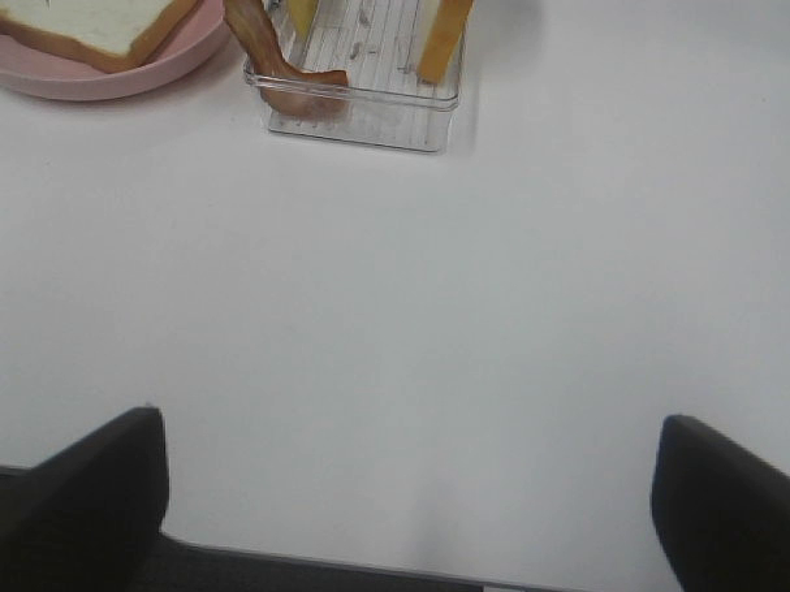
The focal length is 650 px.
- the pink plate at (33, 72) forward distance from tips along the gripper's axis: 36.1 centimetres
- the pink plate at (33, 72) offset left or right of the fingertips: left: 24.6 centimetres
